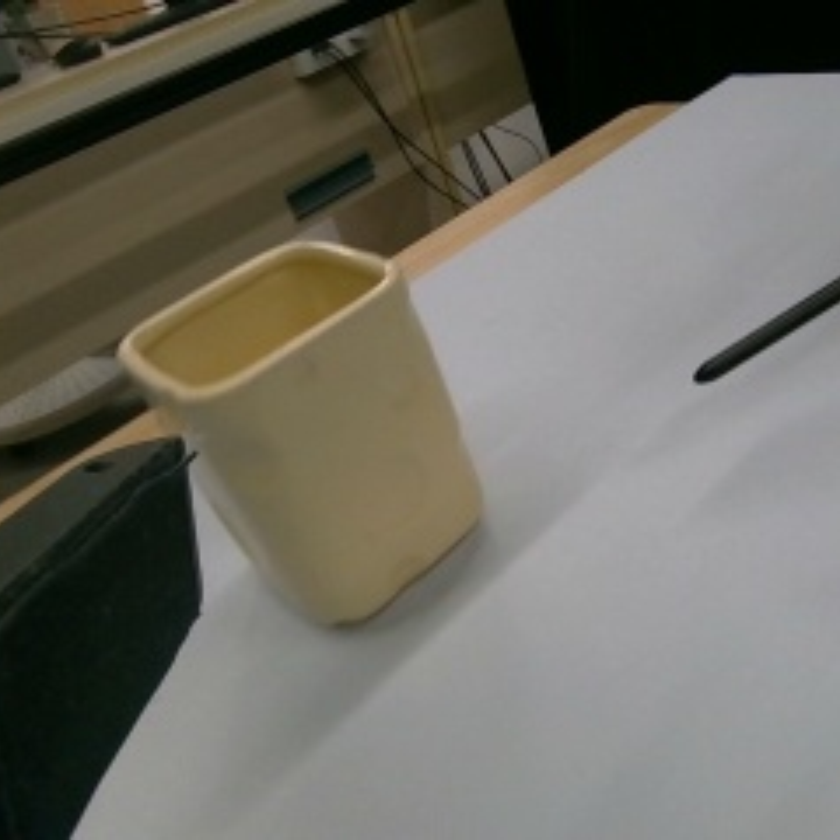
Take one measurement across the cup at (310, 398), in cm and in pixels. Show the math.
Physical size ~ 12.8 cm
Endpoints: (232, 271), (418, 571)
Size in pixels = sqrt((418 - 232)**2 + (571 - 271)**2) = 353 px
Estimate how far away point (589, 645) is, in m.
0.24
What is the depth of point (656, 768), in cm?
20.1
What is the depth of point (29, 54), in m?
1.58
